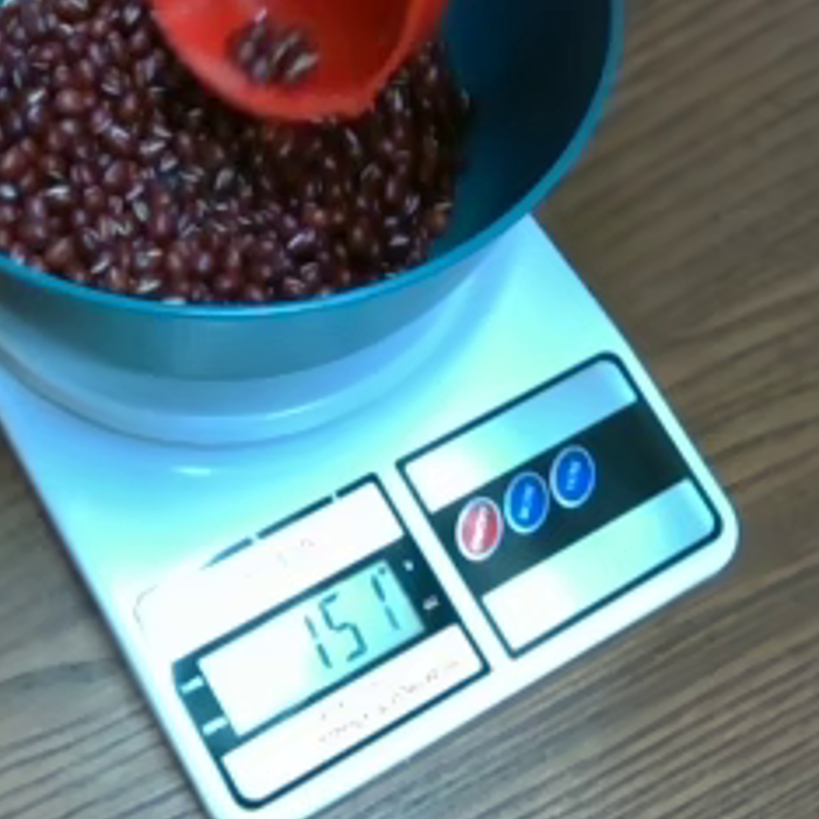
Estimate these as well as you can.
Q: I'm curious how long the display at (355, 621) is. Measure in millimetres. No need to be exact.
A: 51
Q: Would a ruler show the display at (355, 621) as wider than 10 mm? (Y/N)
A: Y
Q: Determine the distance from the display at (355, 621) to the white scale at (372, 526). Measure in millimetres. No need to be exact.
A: 23
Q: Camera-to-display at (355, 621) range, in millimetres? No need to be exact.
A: 269
